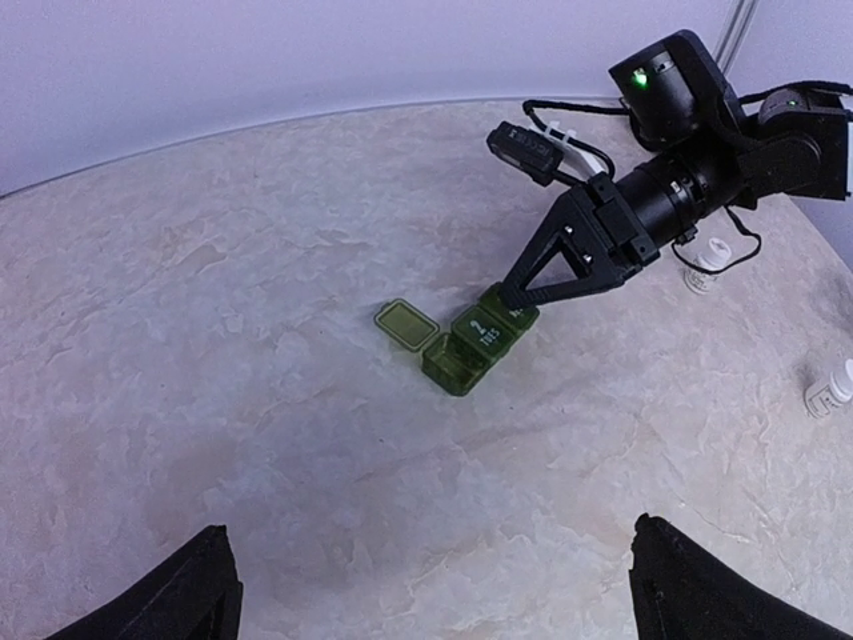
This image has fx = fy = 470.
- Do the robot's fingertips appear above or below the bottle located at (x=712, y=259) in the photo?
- below
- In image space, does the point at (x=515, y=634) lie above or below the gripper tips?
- below
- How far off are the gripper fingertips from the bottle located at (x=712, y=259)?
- 390 mm
